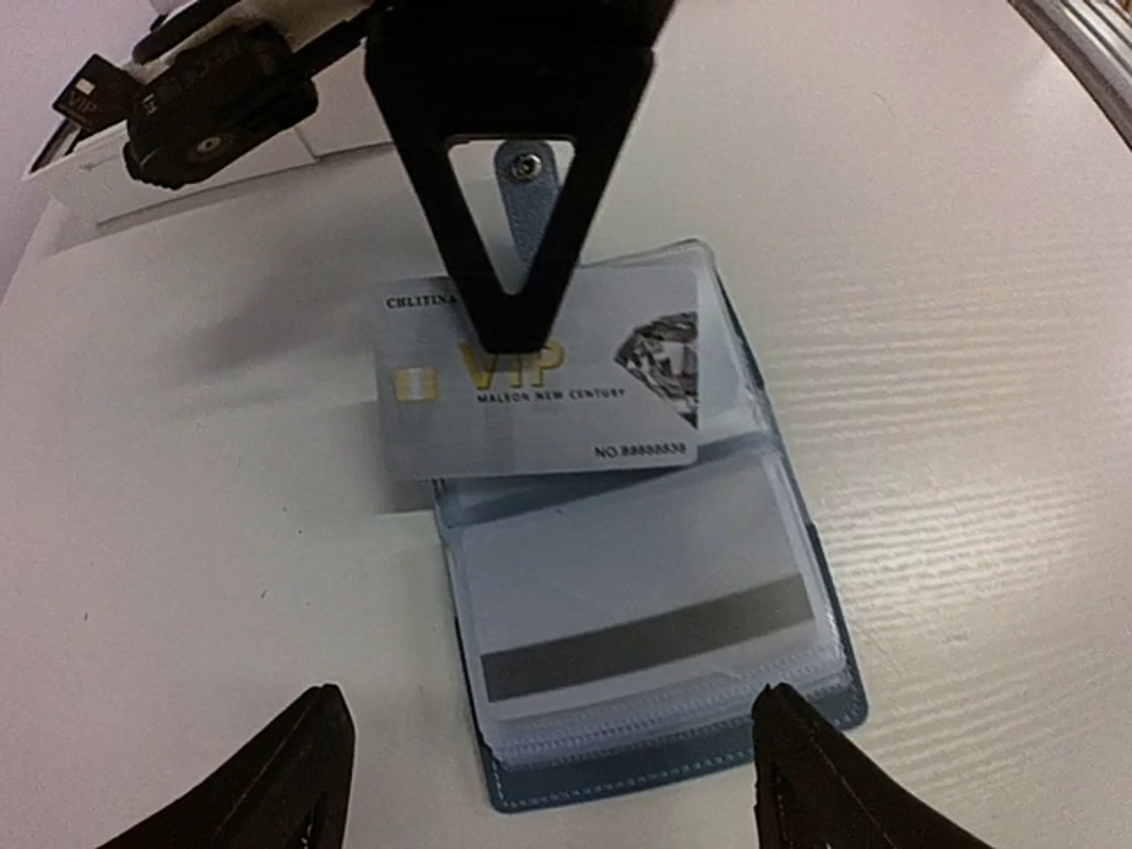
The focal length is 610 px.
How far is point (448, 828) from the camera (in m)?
0.142
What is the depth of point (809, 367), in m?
0.178
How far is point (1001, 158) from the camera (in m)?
0.198
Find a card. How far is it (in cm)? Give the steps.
Location: (607, 398)
Edge pixels: (378, 380), (697, 363)
Apparent size = √((697 − 378)² + (380 − 363)²) = 319 px
True size ≈ 8.5 cm
Depth = focal length × true size ÷ apparent size = 610 × 8.5 ÷ 319 = 16.3 cm
